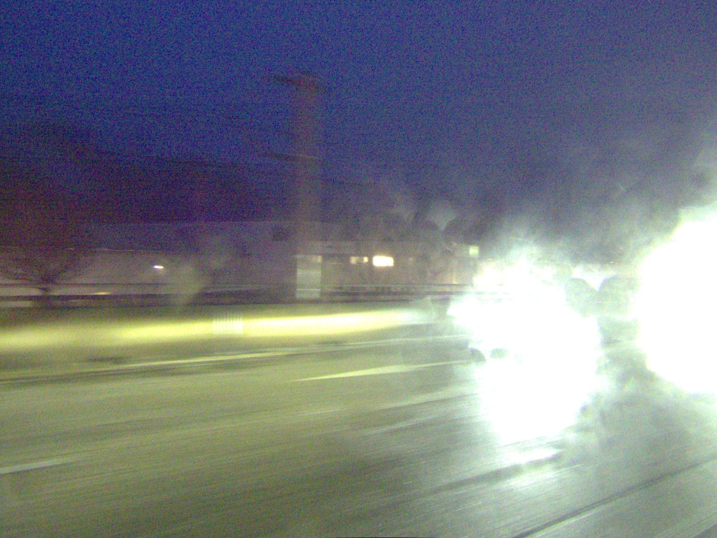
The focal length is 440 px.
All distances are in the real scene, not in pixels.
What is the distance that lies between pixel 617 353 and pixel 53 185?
32.5m

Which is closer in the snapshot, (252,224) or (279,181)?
(279,181)

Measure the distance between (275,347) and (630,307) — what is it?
6926mm

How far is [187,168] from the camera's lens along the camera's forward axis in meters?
18.6

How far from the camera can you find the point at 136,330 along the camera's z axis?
271 inches

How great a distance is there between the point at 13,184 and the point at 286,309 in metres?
26.7

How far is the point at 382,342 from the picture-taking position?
28.7 ft

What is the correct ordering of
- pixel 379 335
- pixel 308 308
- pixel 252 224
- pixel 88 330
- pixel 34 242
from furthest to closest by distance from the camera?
pixel 252 224
pixel 34 242
pixel 379 335
pixel 308 308
pixel 88 330

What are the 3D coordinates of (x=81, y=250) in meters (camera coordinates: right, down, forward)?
(-18.00, -1.14, 29.94)

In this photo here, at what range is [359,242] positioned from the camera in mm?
61394

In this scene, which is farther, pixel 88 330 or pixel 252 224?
pixel 252 224

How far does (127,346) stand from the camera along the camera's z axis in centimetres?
681

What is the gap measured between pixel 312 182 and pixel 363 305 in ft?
8.23

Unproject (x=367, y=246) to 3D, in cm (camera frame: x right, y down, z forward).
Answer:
(132, -293, 6084)

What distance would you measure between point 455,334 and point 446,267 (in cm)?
4573

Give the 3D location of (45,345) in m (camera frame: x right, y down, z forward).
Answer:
(-4.31, 1.02, 6.38)

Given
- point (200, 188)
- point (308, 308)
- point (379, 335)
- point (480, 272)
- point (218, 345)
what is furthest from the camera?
point (480, 272)

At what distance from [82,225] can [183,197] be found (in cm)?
1595

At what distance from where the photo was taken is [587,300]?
7931mm

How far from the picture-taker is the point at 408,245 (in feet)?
188

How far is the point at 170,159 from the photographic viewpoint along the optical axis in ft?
36.2

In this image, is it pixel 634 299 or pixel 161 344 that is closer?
pixel 161 344

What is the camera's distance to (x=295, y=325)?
8067 mm
